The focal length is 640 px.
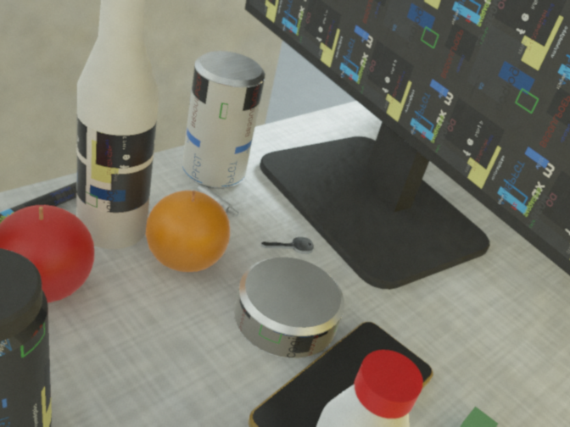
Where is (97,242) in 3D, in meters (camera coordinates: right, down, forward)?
(-0.158, 0.025, 0.546)

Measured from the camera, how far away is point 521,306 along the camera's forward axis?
598mm

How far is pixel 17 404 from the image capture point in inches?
13.72

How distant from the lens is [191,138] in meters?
0.622

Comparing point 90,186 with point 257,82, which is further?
point 257,82

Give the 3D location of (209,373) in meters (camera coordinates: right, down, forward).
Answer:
(-0.055, 0.117, 0.469)

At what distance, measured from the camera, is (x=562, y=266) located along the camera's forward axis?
0.497 meters

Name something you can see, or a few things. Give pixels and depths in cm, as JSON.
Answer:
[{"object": "plug", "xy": [223, 202], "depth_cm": 61.8}, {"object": "can", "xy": [221, 118], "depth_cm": 59.3}, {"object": "key", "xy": [295, 245], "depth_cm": 59.7}, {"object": "monitor", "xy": [505, 131], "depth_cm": 51.5}]

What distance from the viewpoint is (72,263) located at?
461 mm

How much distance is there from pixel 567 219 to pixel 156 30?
0.714 meters

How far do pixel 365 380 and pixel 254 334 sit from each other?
0.201m

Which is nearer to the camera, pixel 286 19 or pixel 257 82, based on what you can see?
pixel 257 82

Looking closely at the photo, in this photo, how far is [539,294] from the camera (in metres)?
0.618

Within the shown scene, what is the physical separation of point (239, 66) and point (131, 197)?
167 millimetres

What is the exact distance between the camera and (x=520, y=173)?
1.677 feet

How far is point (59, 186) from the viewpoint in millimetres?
601

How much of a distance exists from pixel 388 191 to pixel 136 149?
0.277 metres
